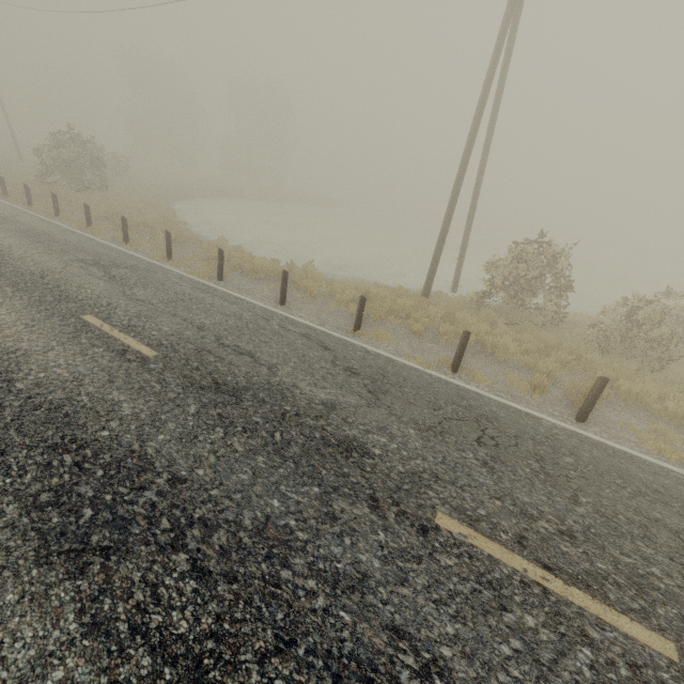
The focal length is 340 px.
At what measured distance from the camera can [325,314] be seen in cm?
987

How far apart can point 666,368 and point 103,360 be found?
13669mm

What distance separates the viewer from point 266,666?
2.56 m

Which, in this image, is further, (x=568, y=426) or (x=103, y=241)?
(x=103, y=241)

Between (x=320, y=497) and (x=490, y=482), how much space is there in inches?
91.4

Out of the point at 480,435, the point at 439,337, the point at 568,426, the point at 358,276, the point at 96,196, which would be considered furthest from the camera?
the point at 96,196

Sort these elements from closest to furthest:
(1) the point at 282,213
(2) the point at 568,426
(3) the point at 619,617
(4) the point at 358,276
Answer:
(3) the point at 619,617 → (2) the point at 568,426 → (4) the point at 358,276 → (1) the point at 282,213

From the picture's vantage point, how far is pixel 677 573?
3789mm

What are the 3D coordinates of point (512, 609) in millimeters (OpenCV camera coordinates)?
(1577, 2477, 3164)

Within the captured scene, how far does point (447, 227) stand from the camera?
11.4 meters

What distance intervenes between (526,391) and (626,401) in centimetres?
264

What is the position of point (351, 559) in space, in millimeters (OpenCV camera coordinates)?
(89, 2130, 3350)

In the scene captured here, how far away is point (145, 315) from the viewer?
24.1 ft

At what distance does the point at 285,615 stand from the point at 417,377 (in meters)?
4.85

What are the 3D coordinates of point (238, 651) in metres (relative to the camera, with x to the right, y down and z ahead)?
(-0.79, 2.37, 2.62)

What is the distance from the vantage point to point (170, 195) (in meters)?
27.2

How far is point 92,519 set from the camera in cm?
333

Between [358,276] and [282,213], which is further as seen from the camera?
[282,213]

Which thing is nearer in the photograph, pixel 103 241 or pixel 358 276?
pixel 103 241

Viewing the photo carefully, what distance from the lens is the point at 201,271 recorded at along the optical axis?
11.2 meters

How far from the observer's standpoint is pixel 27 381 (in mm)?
4934

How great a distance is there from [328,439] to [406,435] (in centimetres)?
122
